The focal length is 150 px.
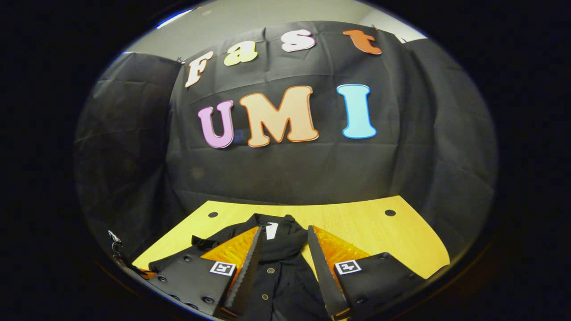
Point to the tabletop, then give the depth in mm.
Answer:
[392,240], 345 mm

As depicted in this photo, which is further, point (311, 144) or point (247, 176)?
point (247, 176)

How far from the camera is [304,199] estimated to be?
2.523ft

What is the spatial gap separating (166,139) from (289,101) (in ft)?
3.30

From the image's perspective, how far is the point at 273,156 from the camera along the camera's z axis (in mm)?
751

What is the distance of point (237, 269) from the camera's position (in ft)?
0.23

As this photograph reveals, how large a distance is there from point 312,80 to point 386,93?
1.258 ft

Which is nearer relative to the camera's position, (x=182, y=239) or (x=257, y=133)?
(x=182, y=239)

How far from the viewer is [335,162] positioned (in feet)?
2.22

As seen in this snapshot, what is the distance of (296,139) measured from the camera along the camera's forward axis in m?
0.70

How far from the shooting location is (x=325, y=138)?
2.168 ft

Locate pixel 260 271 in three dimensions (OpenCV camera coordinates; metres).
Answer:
(-0.056, 0.286, 0.299)

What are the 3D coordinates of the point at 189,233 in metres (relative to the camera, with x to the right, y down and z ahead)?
(-0.404, 0.291, 0.498)

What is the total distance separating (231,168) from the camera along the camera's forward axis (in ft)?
2.74

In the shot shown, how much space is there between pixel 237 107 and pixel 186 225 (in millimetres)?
749

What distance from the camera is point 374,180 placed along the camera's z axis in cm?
64.5

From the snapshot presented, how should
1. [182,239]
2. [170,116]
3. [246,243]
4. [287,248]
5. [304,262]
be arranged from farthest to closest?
1. [170,116]
2. [182,239]
3. [287,248]
4. [304,262]
5. [246,243]

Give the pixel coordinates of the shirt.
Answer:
(281,276)

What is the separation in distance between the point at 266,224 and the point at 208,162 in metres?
0.60
